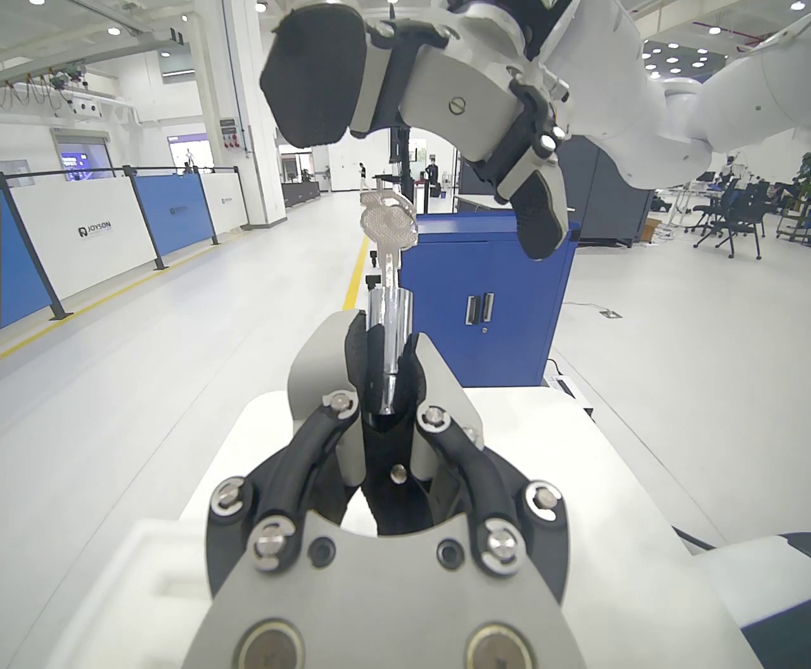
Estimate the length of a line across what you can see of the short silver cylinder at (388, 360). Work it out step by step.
True size: about 4.9 cm
Edges: (388, 414), (390, 289)
Size in the image = sqrt((390 - 388)^2 + (414 - 289)^2) = 125 px
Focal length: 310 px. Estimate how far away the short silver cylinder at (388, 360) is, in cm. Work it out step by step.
Distance = focal length * true size / size in the image = 310 * 4.9 / 125 = 12.2 cm
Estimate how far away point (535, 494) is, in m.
0.07
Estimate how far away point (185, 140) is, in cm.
499.5
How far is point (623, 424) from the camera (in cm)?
130.8
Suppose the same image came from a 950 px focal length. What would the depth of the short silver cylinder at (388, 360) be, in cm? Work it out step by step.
Distance = focal length * true size / size in the image = 950 * 4.9 / 125 = 37.2 cm
